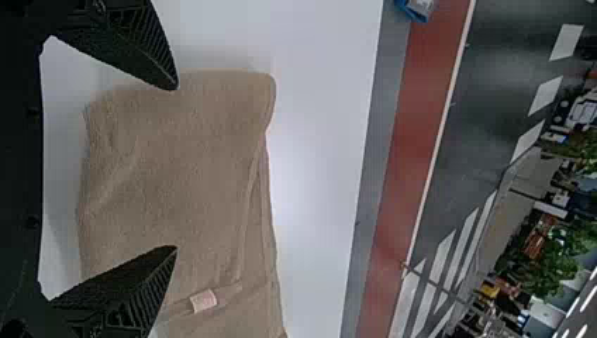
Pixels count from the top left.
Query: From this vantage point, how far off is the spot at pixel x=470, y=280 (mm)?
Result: approx. 7020 mm
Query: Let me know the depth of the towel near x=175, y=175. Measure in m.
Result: approx. 0.291 m
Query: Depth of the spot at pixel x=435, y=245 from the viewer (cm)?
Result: approx. 418.2 cm
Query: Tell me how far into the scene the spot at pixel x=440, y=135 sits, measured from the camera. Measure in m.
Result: approx. 2.875 m
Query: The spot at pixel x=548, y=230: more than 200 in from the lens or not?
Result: yes
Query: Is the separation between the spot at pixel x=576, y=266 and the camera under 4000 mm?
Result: no
